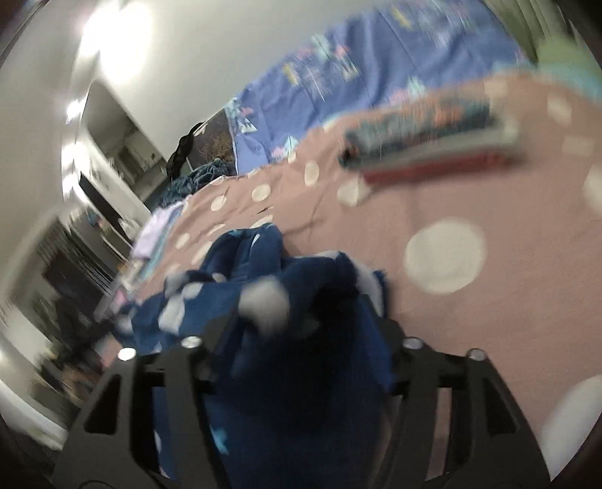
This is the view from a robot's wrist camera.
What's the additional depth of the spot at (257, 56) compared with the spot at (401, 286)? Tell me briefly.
The spot at (257, 56) sits 777 mm further back.
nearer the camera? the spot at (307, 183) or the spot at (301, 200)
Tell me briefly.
The spot at (301, 200), I think.
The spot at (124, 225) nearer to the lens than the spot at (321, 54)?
no
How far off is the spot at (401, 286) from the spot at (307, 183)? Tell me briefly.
Straight line: 534 mm.
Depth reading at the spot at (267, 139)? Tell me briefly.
The spot at (267, 139) sits about 1055 mm away.
